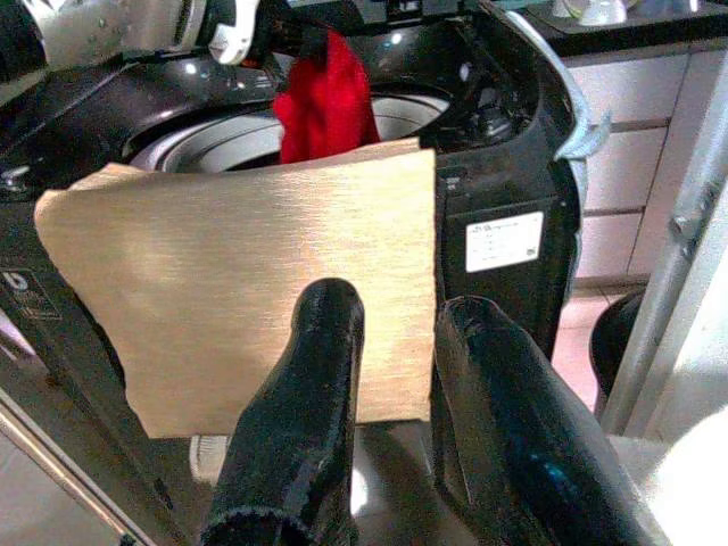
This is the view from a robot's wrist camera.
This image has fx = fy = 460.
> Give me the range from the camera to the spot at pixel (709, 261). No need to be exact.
0.30 metres
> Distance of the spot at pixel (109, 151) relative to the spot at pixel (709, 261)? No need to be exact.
0.65 metres
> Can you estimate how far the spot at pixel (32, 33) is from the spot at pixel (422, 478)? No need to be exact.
0.73 metres
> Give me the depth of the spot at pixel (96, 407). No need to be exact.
0.52 metres
